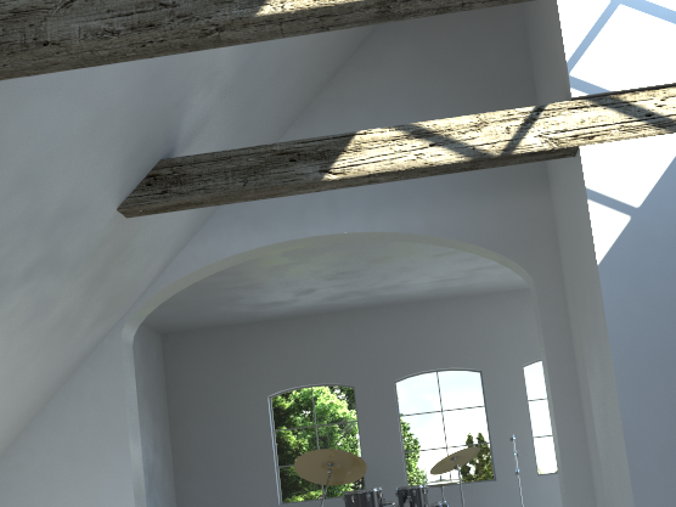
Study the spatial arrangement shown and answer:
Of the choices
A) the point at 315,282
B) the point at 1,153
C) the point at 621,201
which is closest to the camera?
the point at 1,153

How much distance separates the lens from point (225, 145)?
6175 mm

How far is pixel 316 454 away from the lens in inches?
351

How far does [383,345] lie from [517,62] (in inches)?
213

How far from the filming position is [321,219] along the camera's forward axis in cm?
673

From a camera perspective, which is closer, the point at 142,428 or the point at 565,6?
the point at 565,6

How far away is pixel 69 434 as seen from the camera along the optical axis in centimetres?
660

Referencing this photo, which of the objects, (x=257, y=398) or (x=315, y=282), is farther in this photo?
(x=257, y=398)

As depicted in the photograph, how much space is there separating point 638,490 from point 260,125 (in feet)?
9.82

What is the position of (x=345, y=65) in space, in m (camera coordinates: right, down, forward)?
(0.05, -1.19, 6.91)

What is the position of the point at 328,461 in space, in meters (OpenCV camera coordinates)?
(-0.08, 1.76, 9.04)

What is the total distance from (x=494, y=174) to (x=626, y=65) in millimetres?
1414

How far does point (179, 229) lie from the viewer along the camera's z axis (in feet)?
21.3

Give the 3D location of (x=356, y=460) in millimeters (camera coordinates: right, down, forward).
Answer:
(159, 1736, 8965)

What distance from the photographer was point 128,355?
268 inches

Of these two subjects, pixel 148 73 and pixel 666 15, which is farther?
pixel 666 15

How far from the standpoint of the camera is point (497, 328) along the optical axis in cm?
1163

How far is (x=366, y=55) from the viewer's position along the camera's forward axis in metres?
6.91

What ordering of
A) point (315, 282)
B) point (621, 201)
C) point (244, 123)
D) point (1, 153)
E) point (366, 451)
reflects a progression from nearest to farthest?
point (1, 153) < point (621, 201) < point (244, 123) < point (315, 282) < point (366, 451)

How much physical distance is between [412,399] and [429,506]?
88.1 inches

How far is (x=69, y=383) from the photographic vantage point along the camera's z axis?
6.66 meters

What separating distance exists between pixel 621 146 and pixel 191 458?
7.51 meters

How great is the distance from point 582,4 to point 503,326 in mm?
6480
